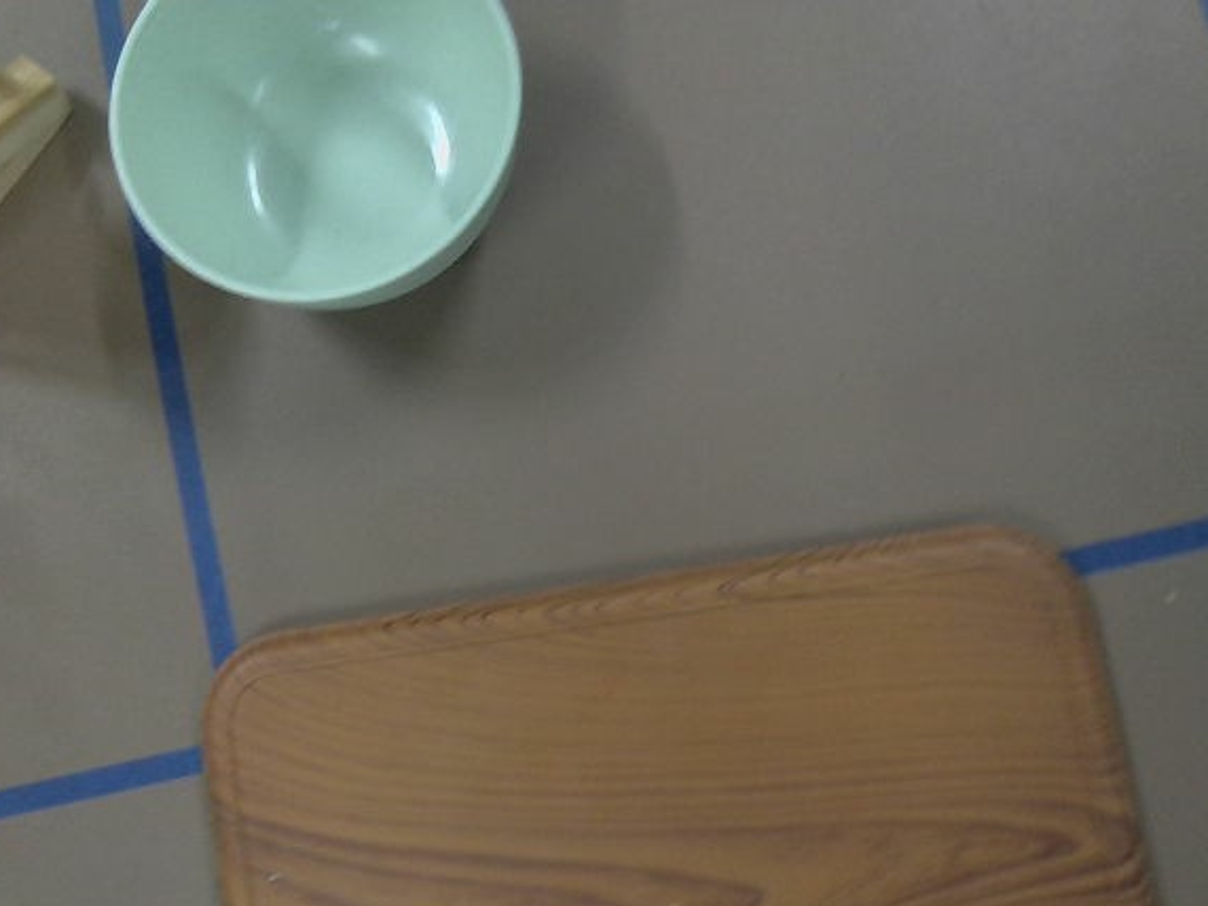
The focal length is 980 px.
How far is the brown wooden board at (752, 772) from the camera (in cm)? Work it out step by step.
Real size ≈ 30.3 cm
Edges: (208, 772), (1124, 772)
Size in the image = 1124 − 208 = 916 px
Distance from the camera = focal length × real size ÷ size in the image = 980 × 30.3 ÷ 916 = 32.4 cm
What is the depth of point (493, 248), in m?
0.362
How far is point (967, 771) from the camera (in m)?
0.315
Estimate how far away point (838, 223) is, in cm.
35.3
